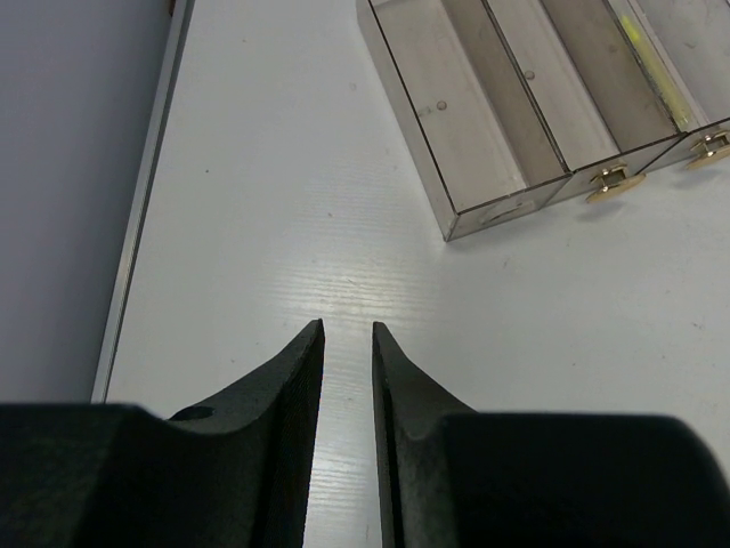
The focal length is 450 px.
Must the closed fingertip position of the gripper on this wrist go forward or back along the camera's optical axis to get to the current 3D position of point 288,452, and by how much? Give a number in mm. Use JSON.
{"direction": "back", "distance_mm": 50}

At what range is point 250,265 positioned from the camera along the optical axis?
0.350 meters

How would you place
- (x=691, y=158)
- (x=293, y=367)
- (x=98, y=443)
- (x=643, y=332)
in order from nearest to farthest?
1. (x=98, y=443)
2. (x=293, y=367)
3. (x=643, y=332)
4. (x=691, y=158)

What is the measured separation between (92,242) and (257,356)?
167mm

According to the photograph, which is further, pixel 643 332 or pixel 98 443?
pixel 643 332

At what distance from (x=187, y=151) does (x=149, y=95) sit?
9.6 centimetres

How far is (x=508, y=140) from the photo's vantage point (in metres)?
0.356

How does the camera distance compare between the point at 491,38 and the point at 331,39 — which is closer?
the point at 491,38

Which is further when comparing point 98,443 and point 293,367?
point 293,367

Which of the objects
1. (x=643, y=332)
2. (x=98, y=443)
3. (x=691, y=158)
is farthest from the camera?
(x=691, y=158)

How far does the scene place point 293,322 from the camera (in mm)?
339

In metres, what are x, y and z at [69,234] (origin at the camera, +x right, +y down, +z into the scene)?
(-0.223, -0.032, 0.336)

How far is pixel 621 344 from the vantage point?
1.062 feet

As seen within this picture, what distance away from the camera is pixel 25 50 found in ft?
0.951

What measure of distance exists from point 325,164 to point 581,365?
0.248 m

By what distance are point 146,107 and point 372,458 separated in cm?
36.7

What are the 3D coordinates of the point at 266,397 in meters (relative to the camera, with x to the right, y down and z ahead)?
(-0.019, 0.023, 0.086)

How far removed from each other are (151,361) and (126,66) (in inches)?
10.11

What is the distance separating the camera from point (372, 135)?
14.45 inches

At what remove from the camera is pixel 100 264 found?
37.1cm

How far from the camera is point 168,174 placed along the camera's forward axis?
370mm

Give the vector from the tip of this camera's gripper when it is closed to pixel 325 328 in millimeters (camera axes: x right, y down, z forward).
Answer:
(-22, 21, 188)

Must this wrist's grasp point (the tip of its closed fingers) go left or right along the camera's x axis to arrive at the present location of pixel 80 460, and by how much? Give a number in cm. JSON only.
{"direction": "left", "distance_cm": 1.6}

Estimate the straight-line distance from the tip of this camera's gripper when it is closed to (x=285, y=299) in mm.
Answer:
201

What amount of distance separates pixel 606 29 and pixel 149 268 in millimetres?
430

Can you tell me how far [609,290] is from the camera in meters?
0.332

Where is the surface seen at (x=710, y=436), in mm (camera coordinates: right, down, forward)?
(241, 111, 307)
